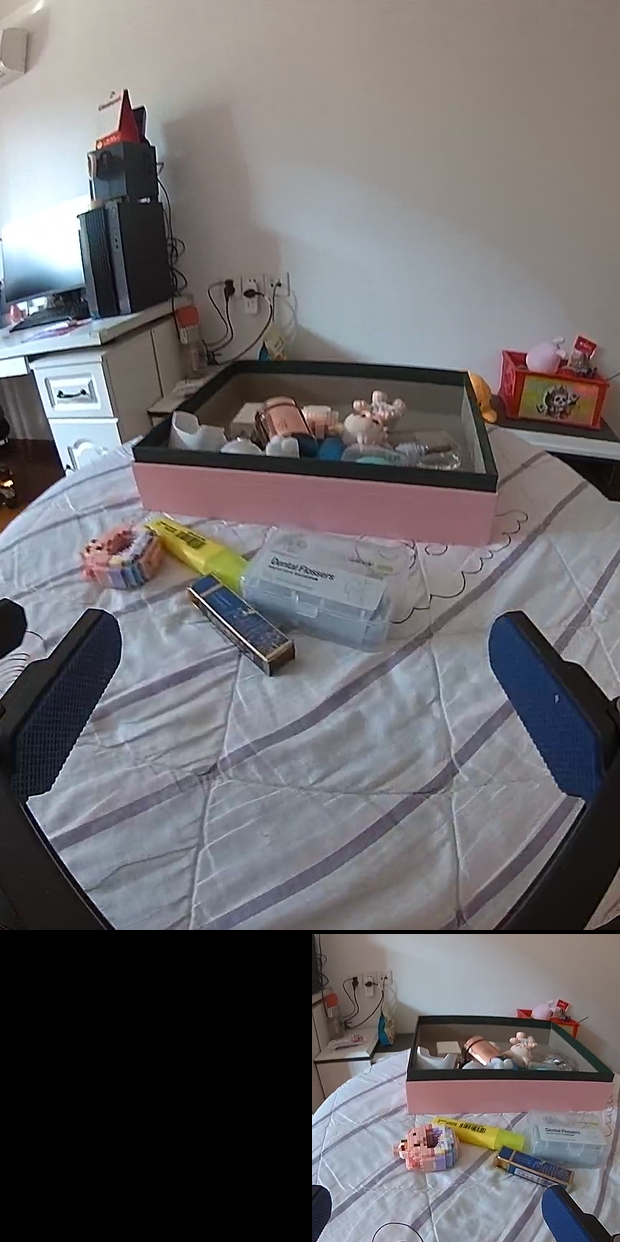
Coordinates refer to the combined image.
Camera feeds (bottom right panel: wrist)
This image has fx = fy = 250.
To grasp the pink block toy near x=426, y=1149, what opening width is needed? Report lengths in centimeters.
6.3 centimeters
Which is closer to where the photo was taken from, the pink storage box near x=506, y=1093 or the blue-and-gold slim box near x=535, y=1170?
the blue-and-gold slim box
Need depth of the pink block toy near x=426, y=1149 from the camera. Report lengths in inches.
9.2 inches
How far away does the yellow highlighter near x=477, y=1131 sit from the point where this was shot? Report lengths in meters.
0.263 meters
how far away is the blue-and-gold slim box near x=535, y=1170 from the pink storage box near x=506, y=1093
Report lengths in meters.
0.110 meters
